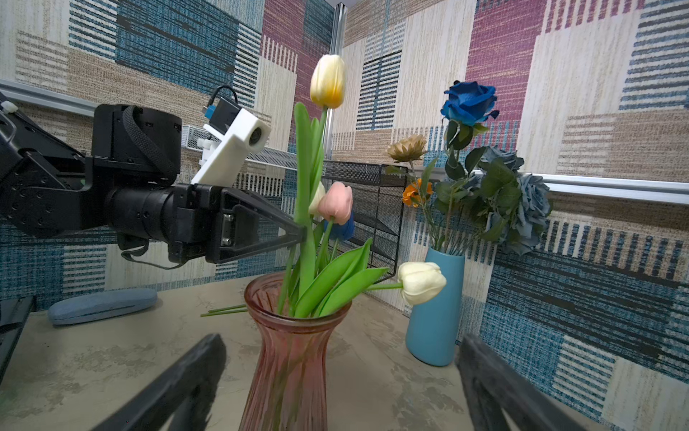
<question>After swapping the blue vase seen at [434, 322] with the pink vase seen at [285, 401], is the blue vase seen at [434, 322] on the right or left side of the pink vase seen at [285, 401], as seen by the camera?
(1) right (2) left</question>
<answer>(2)</answer>
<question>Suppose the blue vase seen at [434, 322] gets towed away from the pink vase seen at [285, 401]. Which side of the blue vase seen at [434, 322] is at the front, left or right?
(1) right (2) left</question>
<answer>(1)</answer>
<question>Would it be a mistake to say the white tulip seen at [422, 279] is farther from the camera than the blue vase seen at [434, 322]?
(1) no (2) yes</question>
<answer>(2)</answer>
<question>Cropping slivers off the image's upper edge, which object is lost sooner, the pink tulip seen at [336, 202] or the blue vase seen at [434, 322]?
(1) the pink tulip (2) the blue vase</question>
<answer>(1)</answer>
